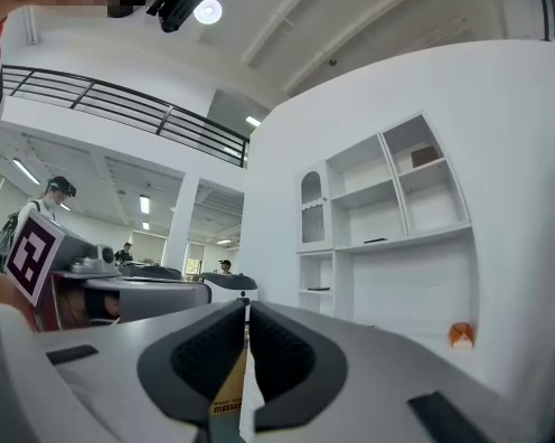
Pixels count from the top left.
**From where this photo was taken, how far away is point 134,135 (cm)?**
158.0

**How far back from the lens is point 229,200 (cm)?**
312.2

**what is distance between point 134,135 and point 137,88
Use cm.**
143.5

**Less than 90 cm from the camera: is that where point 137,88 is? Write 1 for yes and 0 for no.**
0

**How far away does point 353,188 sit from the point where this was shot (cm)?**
117.9

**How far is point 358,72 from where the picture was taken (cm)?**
132.0

